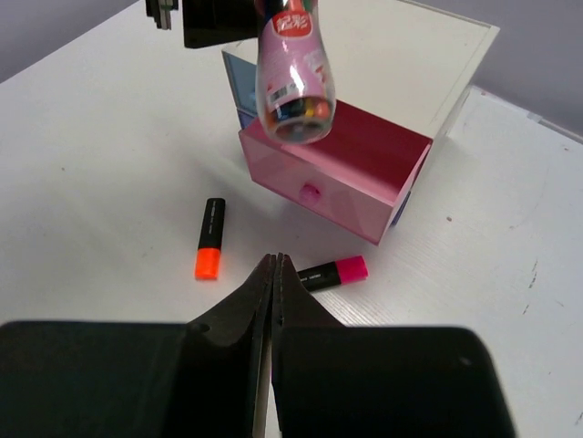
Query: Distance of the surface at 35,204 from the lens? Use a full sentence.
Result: The camera is separated from the surface at 35,204 by 48.0 centimeters.
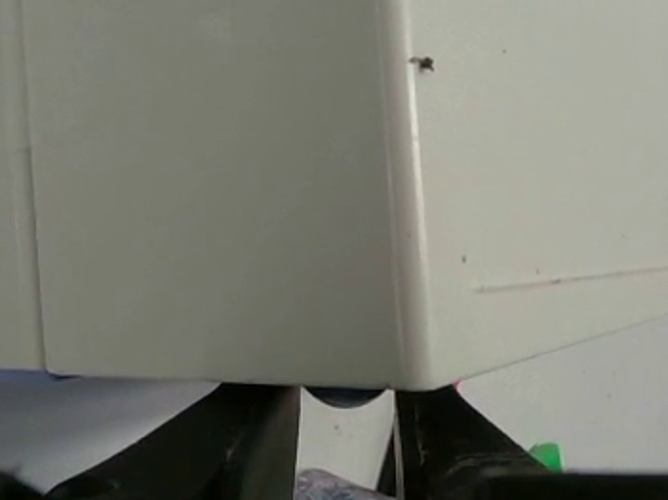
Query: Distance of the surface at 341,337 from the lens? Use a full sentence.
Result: The camera is separated from the surface at 341,337 by 10.0 centimeters.
